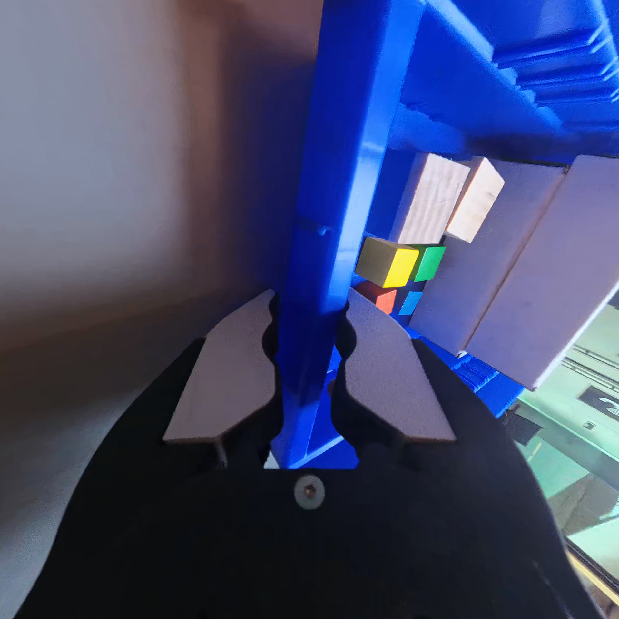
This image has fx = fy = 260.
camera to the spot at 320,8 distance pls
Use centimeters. Somewhere near 9.7 cm.
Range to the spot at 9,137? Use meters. Somewhere near 0.070 m.
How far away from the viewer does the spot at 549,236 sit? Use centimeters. Somewhere near 16.9 cm.
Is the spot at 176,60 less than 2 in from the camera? No
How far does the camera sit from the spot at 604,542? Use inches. Roughly 152.1 in from the viewpoint.
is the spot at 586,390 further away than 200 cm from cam Yes
